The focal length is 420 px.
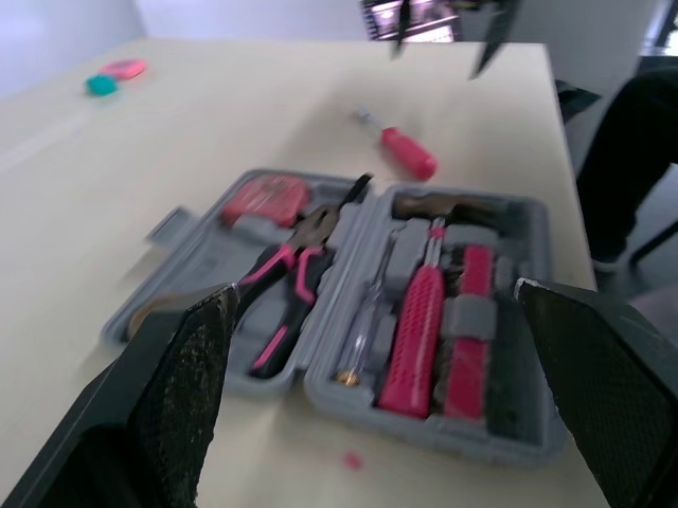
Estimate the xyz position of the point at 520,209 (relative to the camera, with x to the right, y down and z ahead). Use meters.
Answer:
(0.128, -0.034, 0.298)

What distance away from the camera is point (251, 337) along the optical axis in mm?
233

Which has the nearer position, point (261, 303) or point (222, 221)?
point (261, 303)

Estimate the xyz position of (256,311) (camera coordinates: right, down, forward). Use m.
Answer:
(-0.051, 0.033, 0.247)

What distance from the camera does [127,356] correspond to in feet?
0.211

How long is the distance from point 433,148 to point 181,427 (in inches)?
15.00

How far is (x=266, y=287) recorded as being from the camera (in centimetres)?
26.2

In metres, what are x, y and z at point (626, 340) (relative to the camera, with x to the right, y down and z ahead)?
(0.045, 0.014, 0.066)

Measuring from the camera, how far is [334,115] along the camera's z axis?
18.64 inches

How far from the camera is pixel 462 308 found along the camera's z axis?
23.3 centimetres

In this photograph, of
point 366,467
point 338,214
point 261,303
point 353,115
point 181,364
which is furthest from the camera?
point 353,115

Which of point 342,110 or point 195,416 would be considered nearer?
point 195,416

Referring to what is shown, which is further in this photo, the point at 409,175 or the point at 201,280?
the point at 409,175

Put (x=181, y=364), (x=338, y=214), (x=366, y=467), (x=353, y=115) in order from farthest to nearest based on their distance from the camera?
(x=353, y=115)
(x=338, y=214)
(x=366, y=467)
(x=181, y=364)

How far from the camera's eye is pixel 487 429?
0.192 m

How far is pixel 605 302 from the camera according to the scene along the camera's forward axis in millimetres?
76

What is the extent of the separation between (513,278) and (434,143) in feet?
0.663

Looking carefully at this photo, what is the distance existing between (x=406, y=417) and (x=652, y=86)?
108.5 centimetres

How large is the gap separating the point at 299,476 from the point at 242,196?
0.218m

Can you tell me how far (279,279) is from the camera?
26.7 centimetres

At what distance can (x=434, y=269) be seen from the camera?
0.845 ft

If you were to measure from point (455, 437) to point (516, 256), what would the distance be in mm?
138
